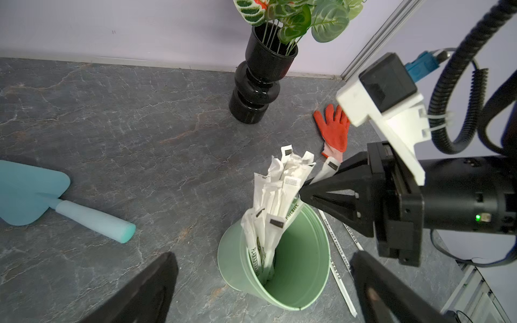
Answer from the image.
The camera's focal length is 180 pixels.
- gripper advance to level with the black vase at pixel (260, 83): 315 millimeters
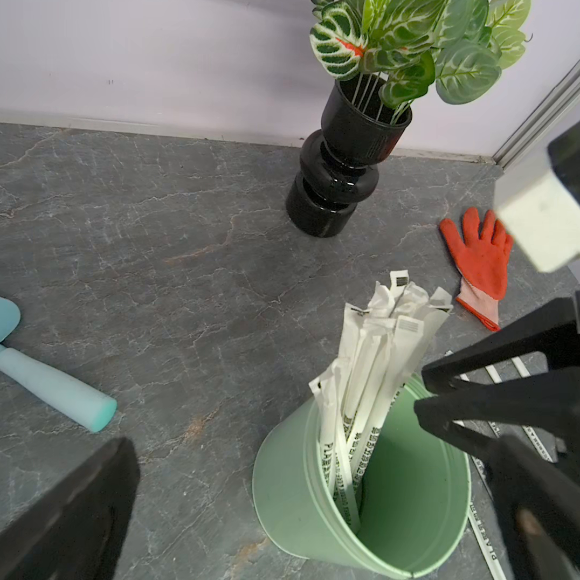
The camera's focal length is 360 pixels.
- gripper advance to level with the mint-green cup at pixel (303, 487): 65 millimeters
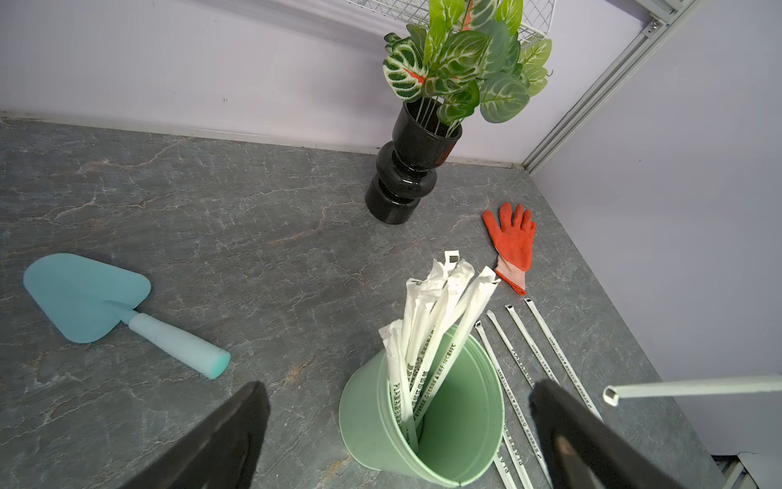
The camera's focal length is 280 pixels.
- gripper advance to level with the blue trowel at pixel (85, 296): 161 millimeters
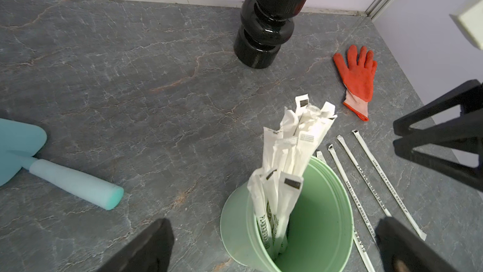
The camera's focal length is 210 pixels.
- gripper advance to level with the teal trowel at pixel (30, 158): 137 millimeters
